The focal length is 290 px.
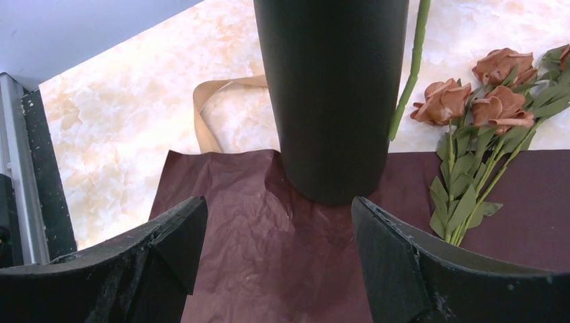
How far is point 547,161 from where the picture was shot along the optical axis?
0.267 meters

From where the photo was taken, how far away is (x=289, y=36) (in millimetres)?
138

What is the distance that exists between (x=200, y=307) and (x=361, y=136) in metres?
0.189

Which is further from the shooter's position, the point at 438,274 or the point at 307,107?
the point at 307,107

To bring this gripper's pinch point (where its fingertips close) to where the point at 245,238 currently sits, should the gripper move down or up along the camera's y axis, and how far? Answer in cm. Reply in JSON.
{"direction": "down", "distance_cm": 4.7}

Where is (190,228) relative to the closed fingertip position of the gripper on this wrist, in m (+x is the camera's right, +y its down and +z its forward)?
(-0.036, 0.007, -0.027)

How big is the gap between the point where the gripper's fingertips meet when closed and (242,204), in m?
0.136

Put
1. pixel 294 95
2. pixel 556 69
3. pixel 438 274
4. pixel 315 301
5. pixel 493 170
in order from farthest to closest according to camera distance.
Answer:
pixel 556 69 > pixel 493 170 > pixel 315 301 > pixel 294 95 > pixel 438 274

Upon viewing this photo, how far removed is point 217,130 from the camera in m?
0.338

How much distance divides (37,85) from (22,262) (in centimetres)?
33.4

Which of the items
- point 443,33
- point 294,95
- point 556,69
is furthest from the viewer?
point 443,33

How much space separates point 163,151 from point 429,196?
0.287 m

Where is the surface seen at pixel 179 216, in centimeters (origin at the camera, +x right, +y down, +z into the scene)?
(-4.1, 2.0, 11.3)

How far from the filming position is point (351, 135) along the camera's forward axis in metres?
0.190

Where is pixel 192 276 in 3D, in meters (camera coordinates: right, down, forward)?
(-0.040, 0.049, 0.126)

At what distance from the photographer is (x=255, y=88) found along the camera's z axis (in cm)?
36.2

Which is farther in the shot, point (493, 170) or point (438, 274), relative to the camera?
point (493, 170)

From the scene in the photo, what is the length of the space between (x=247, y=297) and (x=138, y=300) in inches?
6.92

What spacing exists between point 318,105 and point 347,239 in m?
0.138

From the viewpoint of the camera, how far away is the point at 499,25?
358mm

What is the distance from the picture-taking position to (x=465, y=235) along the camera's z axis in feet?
0.805

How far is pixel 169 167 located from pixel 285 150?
0.484 feet

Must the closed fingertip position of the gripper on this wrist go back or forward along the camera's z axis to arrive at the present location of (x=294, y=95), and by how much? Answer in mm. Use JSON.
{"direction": "forward", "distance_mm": 21}

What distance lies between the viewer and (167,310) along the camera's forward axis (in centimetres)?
9.9

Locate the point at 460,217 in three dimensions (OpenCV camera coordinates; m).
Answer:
(0.147, 0.045, 0.241)

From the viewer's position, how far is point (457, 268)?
0.063 m
